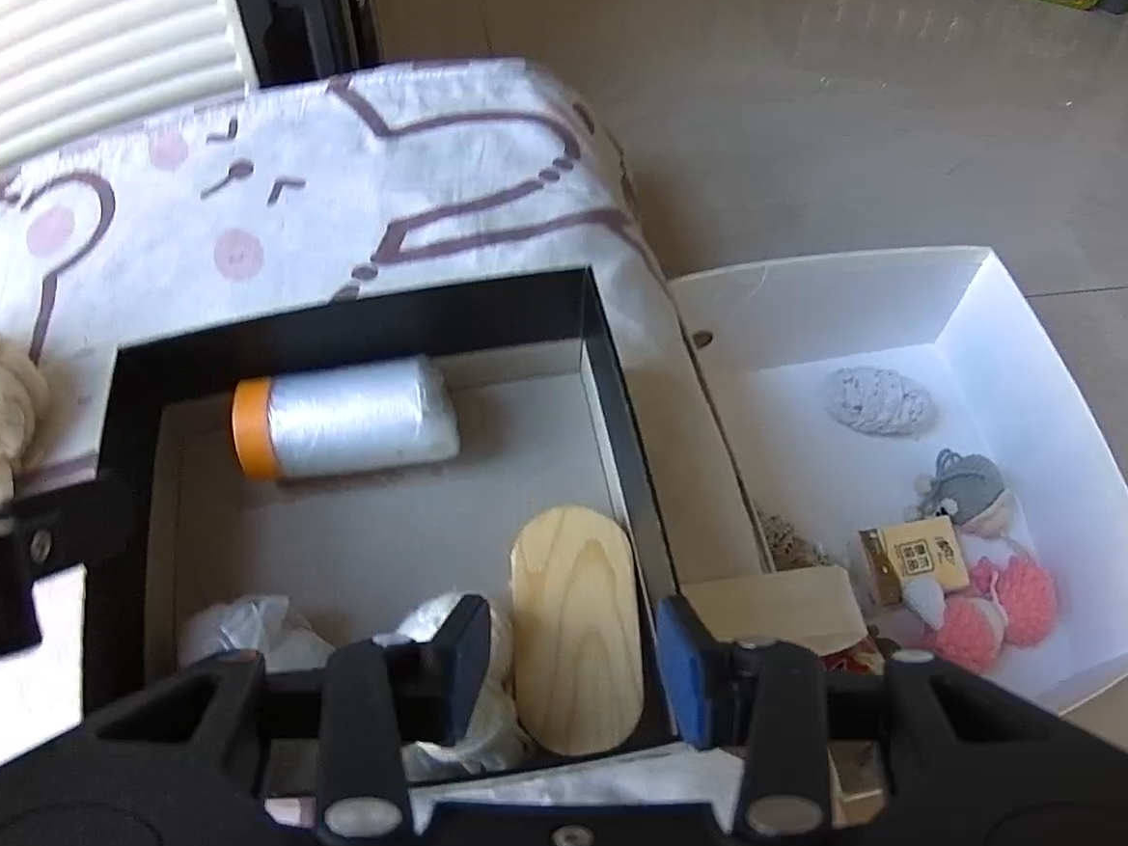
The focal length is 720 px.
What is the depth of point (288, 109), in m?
0.42
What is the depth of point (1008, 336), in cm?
45.2
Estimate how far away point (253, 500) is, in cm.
28.5
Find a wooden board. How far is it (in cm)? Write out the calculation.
Pixel: (572, 559)
Opposite edges: (515, 632), (639, 629)
Size in pixels = sqrt((639 - 515)^2 + (632 - 629)^2) = 124 px
True size ≈ 4.3 cm
Depth = focal length * true size / size in pixels = 720 * 4.3 / 124 = 25.0 cm
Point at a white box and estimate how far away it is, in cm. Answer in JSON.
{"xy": [942, 315], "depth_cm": 51.2}
